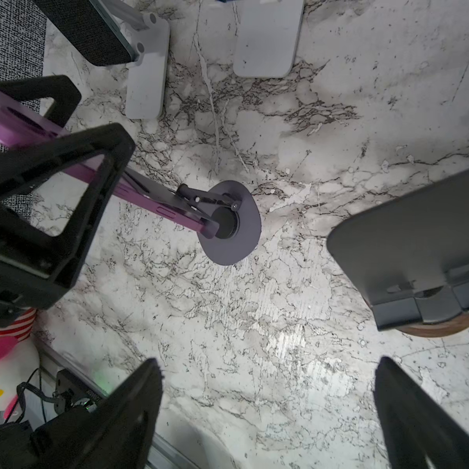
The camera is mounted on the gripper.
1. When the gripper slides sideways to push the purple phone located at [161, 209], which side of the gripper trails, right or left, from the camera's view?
right
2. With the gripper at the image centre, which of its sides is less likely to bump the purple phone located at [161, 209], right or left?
right
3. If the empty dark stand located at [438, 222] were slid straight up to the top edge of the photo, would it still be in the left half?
no
